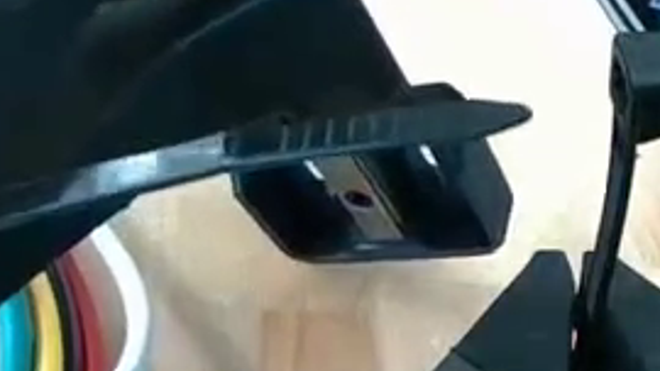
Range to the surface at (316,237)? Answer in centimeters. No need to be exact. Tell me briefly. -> It's roughly 19 cm from the lens.
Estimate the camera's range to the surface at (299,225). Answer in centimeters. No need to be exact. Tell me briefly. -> It's 20 cm away.
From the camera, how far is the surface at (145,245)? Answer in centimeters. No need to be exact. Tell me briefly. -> 20 cm or so.
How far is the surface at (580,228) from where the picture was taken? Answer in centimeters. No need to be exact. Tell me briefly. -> It's roughly 24 cm from the lens.
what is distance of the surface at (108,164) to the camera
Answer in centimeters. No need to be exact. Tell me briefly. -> About 10 cm.
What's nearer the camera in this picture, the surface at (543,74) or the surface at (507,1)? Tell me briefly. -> The surface at (543,74), by the look of it.
